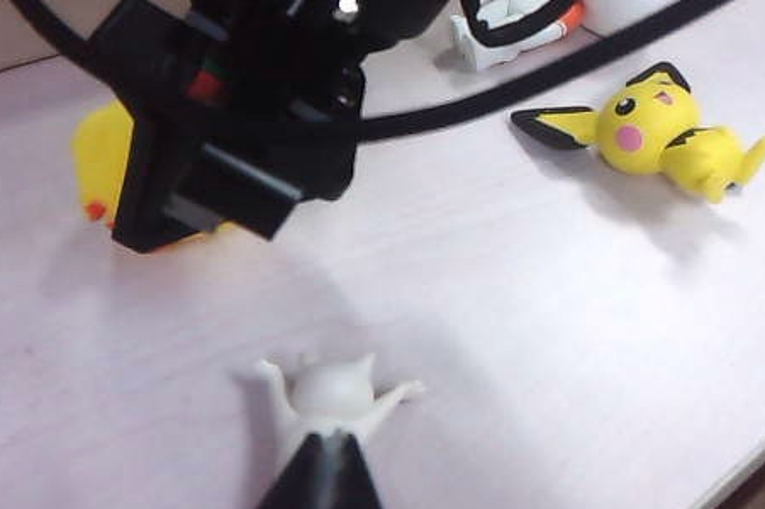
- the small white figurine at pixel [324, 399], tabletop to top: 0.017 m
